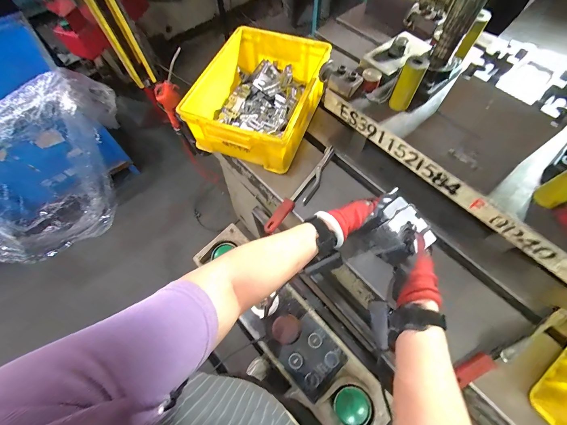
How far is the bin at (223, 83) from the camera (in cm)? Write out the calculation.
Opposite edges: (269, 30), (230, 156)
Real size across the view ≈ 33.3 cm
Size in pixels = sqrt((269 - 230)^2 + (156 - 30)^2) = 132 px
Focal length ≈ 260 px
Distance = focal length * real size / size in pixels = 260 * 33.3 / 132 = 65.6 cm
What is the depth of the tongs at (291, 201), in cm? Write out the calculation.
Opposite edges: (333, 152), (266, 233)
Real size across the view ≈ 24.4 cm
Size in pixels = sqrt((333 - 266)^2 + (233 - 152)^2) = 105 px
Distance = focal length * real size / size in pixels = 260 * 24.4 / 105 = 60.4 cm
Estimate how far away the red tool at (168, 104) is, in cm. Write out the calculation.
Opposite edges: (155, 85), (180, 127)
Real size across the view ≈ 14.0 cm
Size in pixels = sqrt((180 - 155)^2 + (127 - 85)^2) = 49 px
Distance = focal length * real size / size in pixels = 260 * 14.0 / 49 = 74.3 cm
